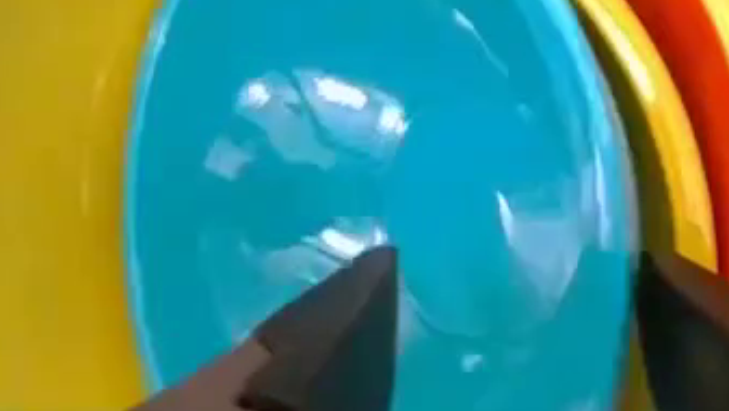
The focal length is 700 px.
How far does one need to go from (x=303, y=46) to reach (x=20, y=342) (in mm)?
101

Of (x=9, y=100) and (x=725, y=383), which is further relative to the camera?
(x=9, y=100)

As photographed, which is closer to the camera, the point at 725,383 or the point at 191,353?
the point at 725,383

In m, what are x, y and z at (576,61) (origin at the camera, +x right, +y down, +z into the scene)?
(0.030, -0.021, 0.097)

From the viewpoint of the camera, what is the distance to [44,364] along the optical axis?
0.18 metres

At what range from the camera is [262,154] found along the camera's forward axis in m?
0.15

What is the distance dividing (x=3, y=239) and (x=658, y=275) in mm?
153

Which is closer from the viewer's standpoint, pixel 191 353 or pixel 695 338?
pixel 695 338

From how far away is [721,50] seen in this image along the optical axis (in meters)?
0.11

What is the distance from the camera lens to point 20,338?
179mm

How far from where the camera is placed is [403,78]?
0.452ft

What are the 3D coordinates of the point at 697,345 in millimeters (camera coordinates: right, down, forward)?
(40, 17, 81)

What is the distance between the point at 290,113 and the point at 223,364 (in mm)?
89

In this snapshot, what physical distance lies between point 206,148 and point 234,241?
0.02 meters

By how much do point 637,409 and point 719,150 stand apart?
0.04 metres

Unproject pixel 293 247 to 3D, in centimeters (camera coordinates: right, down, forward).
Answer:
(-1.5, 0.9, 15.6)

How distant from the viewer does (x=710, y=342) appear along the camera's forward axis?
0.256 ft

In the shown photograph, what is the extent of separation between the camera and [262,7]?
143mm

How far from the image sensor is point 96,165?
18.5 centimetres

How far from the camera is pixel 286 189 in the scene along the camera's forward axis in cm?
15.5

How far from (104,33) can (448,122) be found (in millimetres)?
89
